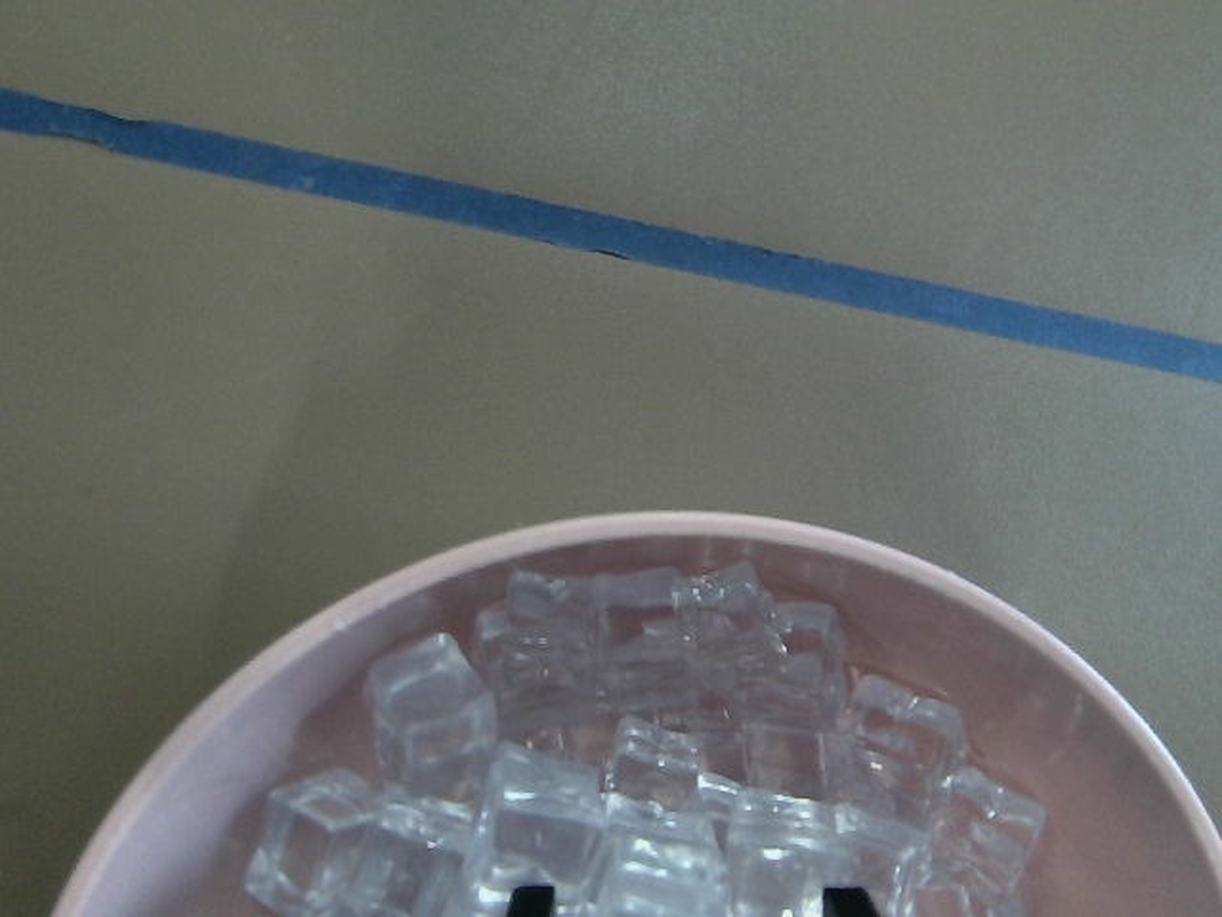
Find the depth of the ice at (x=434, y=711). -> Estimated at 186 millimetres.
Width across the ice at (x=434, y=711), please. -> Something like 26 millimetres.
please estimate depth for the pink bowl at (x=1131, y=845) -> The camera is 158 millimetres from the pink bowl at (x=1131, y=845).
